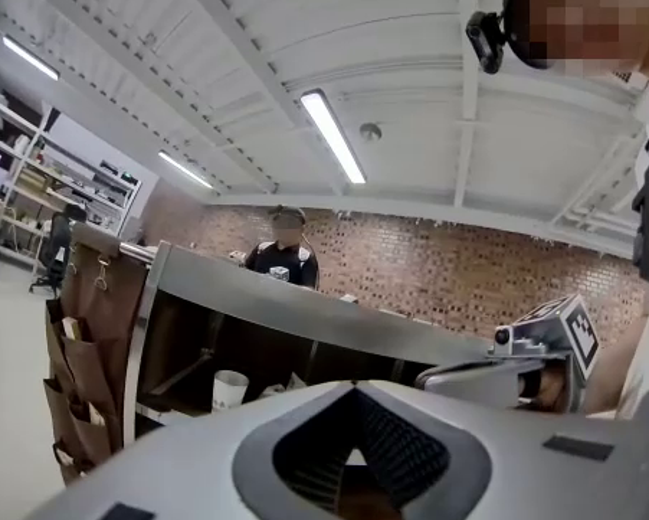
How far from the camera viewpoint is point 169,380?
15.74 inches

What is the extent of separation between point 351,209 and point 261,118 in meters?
1.601

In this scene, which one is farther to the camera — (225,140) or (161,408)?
(225,140)

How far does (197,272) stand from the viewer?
1.073 feet

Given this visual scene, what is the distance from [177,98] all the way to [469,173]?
348.3 centimetres

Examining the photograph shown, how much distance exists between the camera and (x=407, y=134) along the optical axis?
6.106ft

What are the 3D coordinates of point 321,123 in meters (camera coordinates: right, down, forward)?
(-0.037, -1.116, 1.624)

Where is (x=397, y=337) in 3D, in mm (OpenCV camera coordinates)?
(132, 140, 362)

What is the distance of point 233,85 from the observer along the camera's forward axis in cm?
184.7

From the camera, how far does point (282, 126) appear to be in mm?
2302

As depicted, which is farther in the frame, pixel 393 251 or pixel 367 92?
pixel 393 251

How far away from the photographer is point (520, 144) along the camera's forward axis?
4.396 feet

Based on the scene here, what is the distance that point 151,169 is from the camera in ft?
10.962

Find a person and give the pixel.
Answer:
(281, 257)

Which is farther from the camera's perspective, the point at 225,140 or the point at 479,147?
the point at 225,140

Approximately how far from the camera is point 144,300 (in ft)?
1.004

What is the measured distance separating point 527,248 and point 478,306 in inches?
34.82

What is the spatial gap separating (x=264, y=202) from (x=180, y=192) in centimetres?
202.9
